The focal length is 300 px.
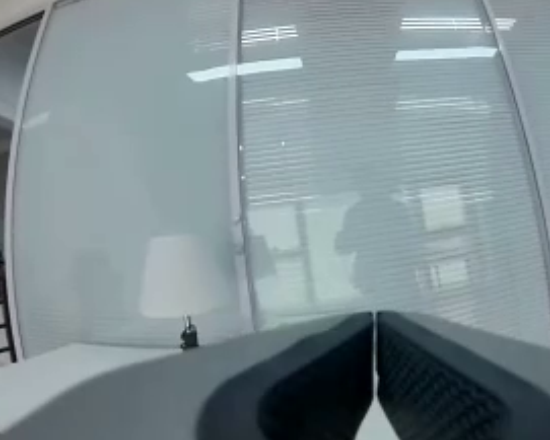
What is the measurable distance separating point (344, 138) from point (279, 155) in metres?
0.191

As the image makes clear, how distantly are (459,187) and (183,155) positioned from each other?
2.651 ft

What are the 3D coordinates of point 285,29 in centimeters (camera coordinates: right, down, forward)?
(0.2, -60.2, 86.7)

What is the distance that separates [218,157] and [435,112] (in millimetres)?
647

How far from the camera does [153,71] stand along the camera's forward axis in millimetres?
966

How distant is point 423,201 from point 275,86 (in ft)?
1.820

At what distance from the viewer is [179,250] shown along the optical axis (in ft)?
2.985

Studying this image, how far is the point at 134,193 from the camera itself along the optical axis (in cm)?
95.3

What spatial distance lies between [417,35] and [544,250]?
2.546ft

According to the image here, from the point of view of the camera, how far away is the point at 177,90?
0.942 m

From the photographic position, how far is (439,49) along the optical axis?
0.733 m

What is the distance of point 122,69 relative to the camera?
995 mm

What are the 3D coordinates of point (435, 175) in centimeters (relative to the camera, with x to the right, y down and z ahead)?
(43.2, -11.4, 74.3)

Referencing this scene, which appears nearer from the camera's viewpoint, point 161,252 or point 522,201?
point 522,201

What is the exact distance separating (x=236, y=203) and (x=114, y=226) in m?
0.407

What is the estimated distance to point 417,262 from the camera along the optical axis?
75.8 cm

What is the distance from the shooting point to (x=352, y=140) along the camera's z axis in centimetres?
80.8

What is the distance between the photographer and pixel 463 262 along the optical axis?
721 millimetres

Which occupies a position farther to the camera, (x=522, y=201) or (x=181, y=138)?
(x=181, y=138)

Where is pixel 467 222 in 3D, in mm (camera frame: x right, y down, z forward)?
(513, 22, 717)
